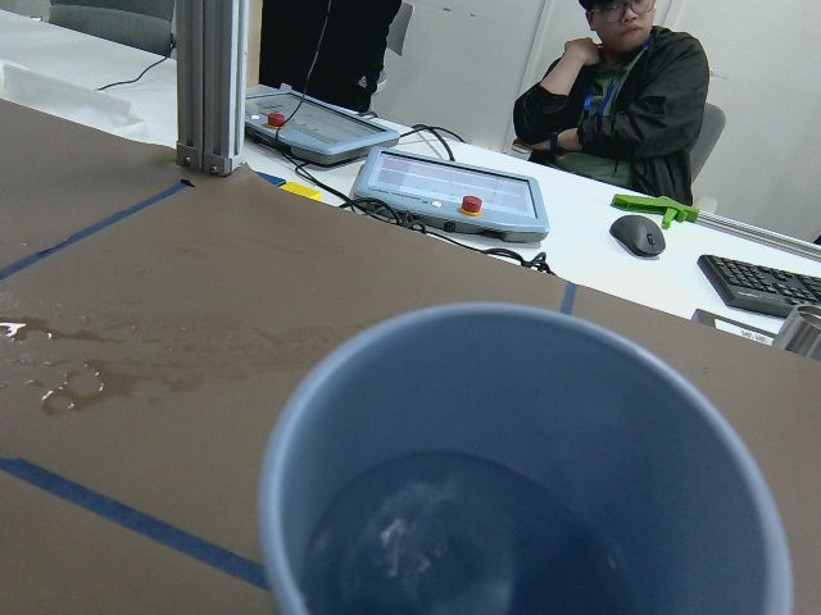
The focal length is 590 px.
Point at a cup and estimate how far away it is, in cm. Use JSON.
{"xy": [372, 531], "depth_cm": 19.2}
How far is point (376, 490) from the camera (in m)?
0.194
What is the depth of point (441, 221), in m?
0.849
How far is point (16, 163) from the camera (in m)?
0.574
